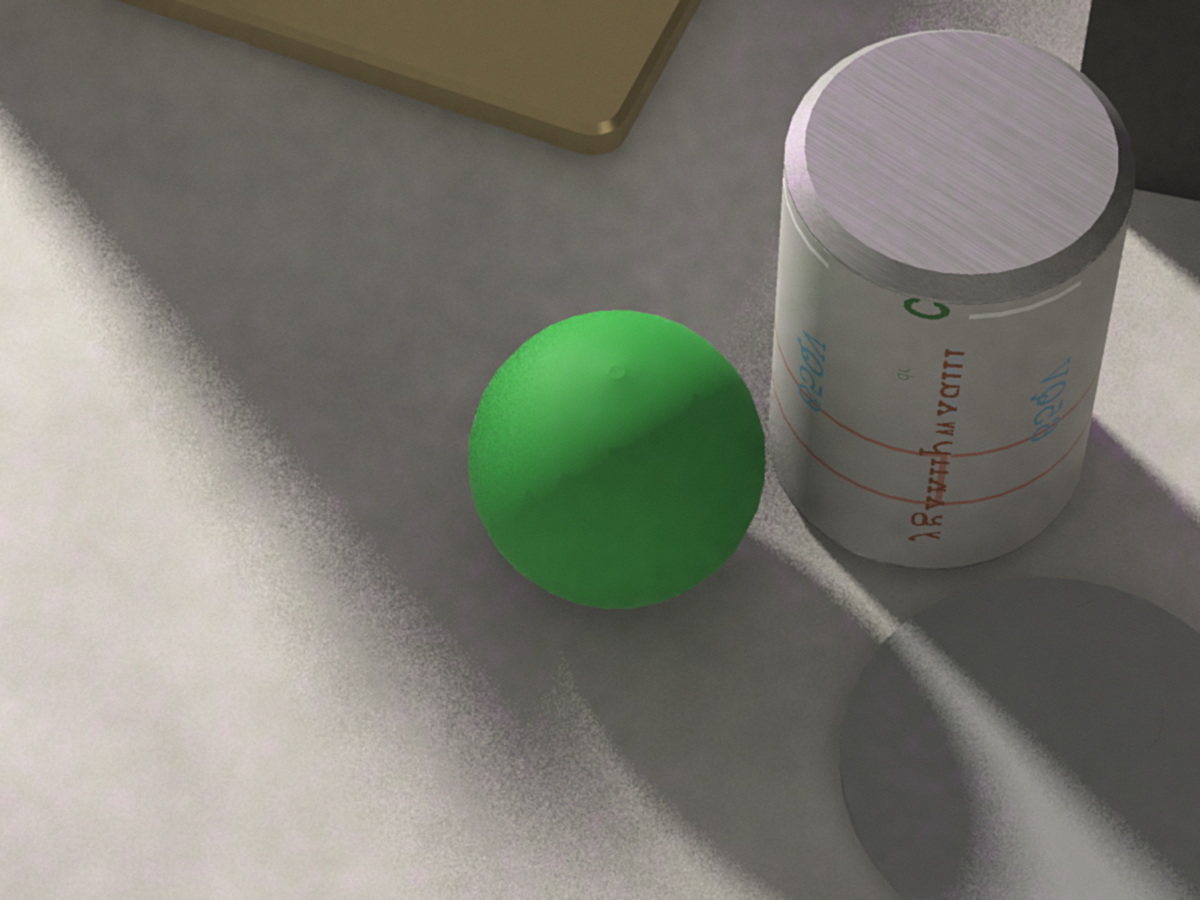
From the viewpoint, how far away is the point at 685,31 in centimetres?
91.3

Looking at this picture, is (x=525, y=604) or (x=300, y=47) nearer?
(x=525, y=604)

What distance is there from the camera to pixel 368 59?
2.932 ft

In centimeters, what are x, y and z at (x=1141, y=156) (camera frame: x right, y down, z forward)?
(13.3, -7.2, 87.2)

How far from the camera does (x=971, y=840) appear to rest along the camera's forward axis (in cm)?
77.5

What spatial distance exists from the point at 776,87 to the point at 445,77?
84mm

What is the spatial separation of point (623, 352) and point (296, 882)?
0.444 feet

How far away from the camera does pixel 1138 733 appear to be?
0.79 m

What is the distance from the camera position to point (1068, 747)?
31.01 inches

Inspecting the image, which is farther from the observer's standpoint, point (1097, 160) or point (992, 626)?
point (992, 626)

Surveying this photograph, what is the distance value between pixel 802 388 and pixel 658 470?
0.139 feet

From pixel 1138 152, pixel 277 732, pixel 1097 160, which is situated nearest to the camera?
pixel 1097 160

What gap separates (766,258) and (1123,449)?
0.10m

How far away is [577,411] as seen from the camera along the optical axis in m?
0.77

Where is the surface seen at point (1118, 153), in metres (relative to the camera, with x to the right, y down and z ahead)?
(0.109, -0.062, 0.747)

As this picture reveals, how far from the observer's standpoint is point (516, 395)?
0.78m

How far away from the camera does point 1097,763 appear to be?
2.577ft
